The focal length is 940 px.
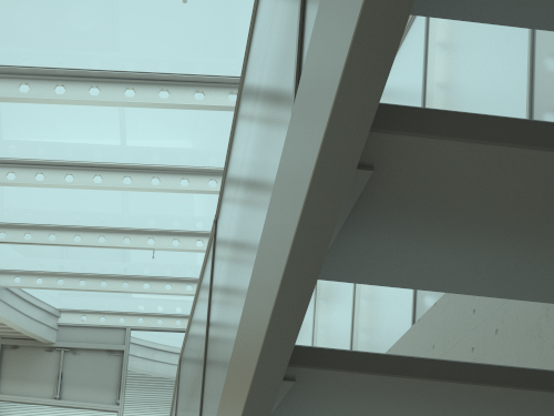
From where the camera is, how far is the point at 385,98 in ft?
27.0

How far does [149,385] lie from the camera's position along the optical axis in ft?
47.5

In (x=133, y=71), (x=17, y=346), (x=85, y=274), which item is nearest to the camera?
(x=133, y=71)

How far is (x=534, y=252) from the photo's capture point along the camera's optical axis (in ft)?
5.03

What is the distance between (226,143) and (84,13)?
2.39 m

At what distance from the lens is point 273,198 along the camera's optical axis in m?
1.55

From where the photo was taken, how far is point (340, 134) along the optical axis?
116 cm

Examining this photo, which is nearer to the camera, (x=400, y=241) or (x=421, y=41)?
(x=400, y=241)

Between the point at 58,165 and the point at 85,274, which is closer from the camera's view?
the point at 58,165

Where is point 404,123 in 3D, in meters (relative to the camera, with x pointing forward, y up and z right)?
(1.25, 0.09, 0.15)

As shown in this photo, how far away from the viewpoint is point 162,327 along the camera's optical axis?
1487cm

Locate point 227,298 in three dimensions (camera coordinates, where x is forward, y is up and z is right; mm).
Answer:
(2329, -214, -117)

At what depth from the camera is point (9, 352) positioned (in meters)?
14.4

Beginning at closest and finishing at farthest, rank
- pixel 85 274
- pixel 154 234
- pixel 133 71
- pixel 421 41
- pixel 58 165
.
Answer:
pixel 421 41
pixel 133 71
pixel 58 165
pixel 154 234
pixel 85 274

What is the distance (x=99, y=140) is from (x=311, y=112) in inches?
340

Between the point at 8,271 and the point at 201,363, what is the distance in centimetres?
1061

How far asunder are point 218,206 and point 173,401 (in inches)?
77.2

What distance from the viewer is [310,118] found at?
1.27m

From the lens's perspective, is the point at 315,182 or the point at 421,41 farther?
the point at 421,41

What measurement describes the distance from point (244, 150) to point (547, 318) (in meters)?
2.36

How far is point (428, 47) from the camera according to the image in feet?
23.5

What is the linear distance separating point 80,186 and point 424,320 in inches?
202

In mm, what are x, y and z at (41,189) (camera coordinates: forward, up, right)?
(10657, 225, -2588)
